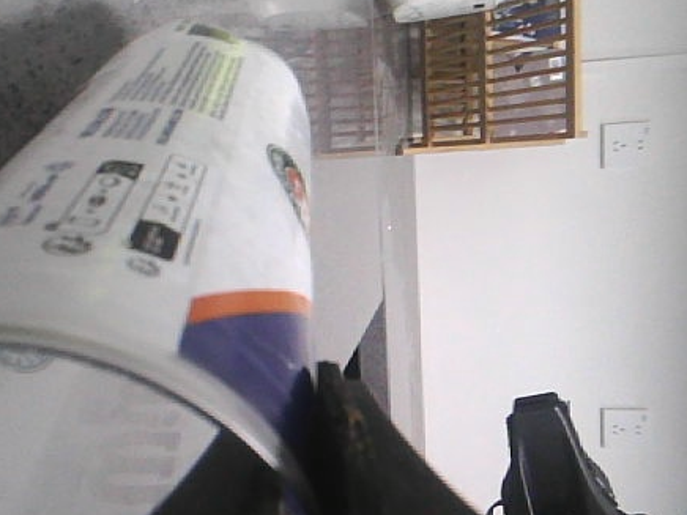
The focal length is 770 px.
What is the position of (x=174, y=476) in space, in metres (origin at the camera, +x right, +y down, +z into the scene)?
(-0.036, 0.047, 0.164)

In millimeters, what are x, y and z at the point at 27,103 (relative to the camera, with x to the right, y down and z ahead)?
(-85, -42, 205)

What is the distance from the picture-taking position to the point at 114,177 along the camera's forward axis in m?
0.126

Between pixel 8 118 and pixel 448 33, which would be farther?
pixel 448 33

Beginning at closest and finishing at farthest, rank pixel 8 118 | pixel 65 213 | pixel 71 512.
pixel 65 213 < pixel 71 512 < pixel 8 118

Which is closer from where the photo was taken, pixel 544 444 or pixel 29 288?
pixel 29 288

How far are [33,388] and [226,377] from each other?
82 millimetres

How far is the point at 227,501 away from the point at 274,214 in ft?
0.226

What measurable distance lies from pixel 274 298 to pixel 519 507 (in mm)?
299

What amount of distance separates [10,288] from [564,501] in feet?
1.085

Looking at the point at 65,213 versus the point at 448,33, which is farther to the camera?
the point at 448,33

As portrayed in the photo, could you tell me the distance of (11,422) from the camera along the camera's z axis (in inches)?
6.14

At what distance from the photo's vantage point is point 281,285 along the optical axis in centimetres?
12.7

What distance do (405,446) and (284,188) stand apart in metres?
0.073

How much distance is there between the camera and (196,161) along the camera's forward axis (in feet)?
0.454

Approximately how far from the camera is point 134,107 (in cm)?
15.1

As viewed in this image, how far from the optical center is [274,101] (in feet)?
0.624

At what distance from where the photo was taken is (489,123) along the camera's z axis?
129.2cm

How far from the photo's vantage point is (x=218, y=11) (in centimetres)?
34.9

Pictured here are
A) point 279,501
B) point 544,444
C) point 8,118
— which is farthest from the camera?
point 544,444

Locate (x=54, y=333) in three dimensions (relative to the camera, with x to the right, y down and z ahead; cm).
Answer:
(-3.5, 0.9, 9.1)

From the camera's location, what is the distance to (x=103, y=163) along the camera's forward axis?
0.129m

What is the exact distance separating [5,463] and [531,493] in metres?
0.281
